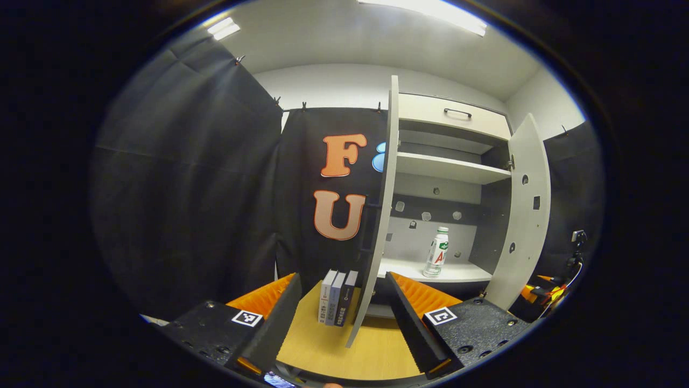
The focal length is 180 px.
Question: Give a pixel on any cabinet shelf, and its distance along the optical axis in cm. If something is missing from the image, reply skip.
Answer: (457, 274), 50.0 centimetres

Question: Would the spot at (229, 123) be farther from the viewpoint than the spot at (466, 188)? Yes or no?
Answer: no

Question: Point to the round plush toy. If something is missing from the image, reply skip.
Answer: skip

